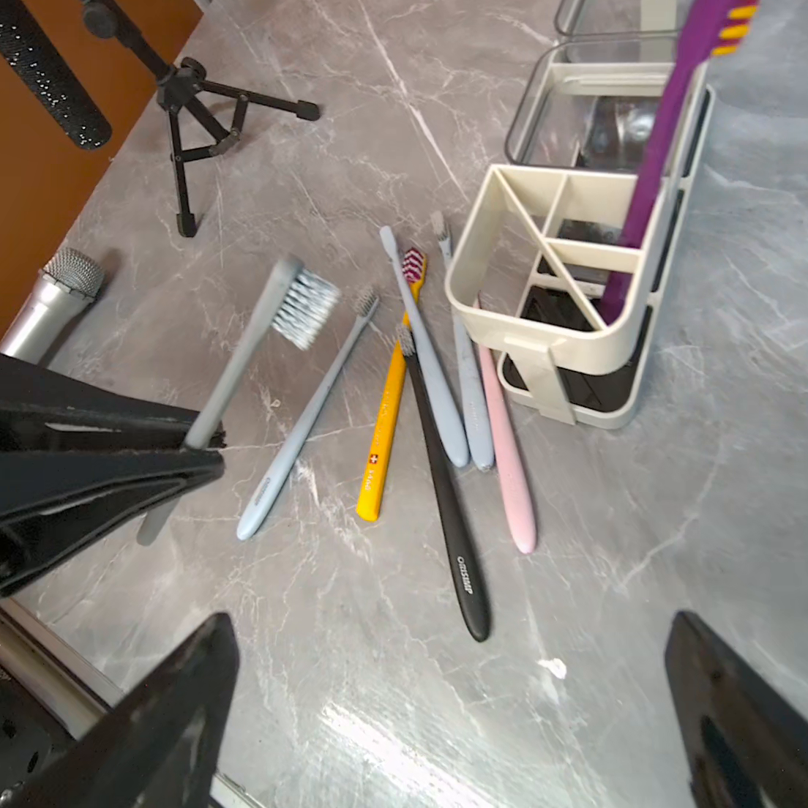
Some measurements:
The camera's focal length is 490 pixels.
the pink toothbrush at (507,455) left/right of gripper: right
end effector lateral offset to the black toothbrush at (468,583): right: 8 millimetres
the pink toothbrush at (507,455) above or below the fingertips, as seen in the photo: above
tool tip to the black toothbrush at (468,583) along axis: 126 millimetres
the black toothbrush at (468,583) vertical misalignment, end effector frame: down: 134 millimetres
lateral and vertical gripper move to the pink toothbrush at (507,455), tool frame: right: 31 millimetres, down: 87 millimetres
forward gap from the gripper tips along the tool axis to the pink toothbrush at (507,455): 171 millimetres
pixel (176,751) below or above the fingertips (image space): below
